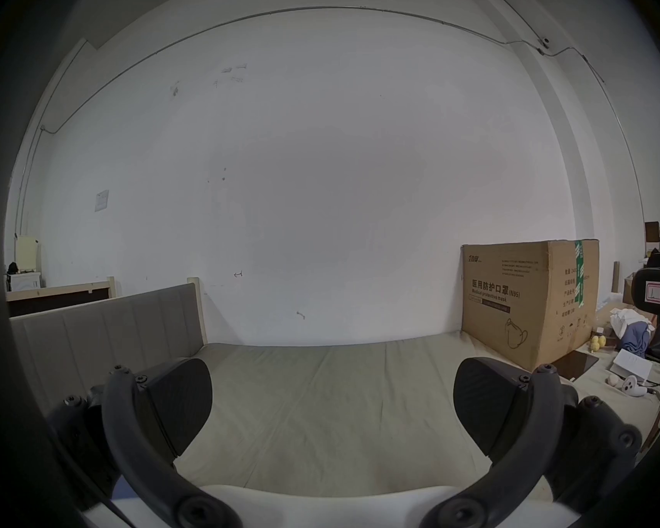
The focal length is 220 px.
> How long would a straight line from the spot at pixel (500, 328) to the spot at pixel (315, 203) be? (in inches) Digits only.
43.2
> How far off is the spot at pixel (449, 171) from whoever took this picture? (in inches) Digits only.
42.6
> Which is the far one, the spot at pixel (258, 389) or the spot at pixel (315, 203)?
spot at pixel (315, 203)
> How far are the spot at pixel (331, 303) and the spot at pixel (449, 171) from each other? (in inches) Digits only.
40.1
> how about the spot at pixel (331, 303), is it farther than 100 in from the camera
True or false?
false
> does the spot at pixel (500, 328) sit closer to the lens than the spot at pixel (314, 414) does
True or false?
false
